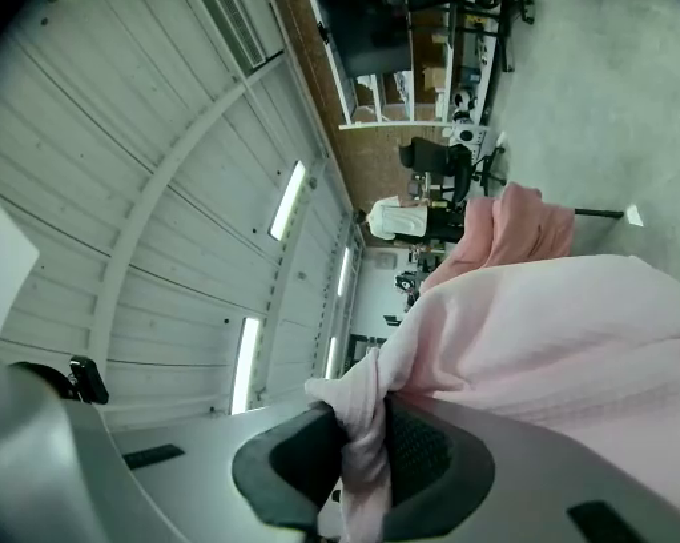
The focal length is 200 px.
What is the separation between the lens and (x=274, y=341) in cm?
267.5

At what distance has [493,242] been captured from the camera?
97.9 centimetres

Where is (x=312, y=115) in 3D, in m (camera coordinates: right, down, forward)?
(-0.527, -2.588, 2.974)

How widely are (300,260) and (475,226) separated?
3.021 metres

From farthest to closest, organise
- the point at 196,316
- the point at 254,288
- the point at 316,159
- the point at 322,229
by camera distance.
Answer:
the point at 322,229
the point at 316,159
the point at 254,288
the point at 196,316

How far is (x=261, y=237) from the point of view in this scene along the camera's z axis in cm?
268.4

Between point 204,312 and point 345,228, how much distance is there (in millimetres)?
3954

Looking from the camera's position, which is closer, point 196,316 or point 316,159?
point 196,316

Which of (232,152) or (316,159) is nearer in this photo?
(232,152)

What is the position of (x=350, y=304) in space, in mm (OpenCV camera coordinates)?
(254, 801, 4907)

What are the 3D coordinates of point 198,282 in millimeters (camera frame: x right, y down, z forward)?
(-1402, 84, 1839)

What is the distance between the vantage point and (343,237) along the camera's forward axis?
5.075 m

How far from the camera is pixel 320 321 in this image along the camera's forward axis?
4.515 metres

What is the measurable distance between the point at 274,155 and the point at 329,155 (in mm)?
1373

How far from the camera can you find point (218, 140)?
1.855m

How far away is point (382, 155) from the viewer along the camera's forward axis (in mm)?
3543

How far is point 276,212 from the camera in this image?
7.885 feet

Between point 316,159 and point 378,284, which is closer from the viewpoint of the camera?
point 316,159

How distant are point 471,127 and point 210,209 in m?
3.219

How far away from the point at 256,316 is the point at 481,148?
3917mm

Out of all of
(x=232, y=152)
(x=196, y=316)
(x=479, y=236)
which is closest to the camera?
(x=479, y=236)

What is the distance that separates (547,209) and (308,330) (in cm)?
403.6

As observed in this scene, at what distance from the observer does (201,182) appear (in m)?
1.775
